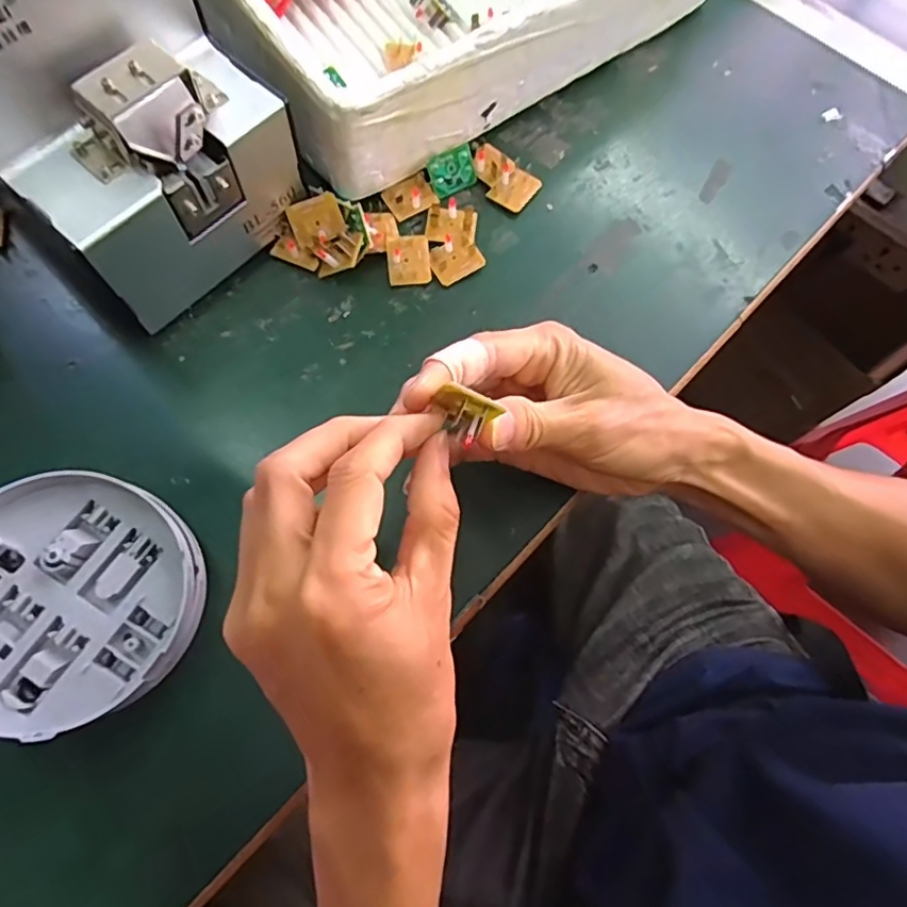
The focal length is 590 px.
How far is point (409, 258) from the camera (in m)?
0.346
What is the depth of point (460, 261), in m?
0.350
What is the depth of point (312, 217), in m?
0.343
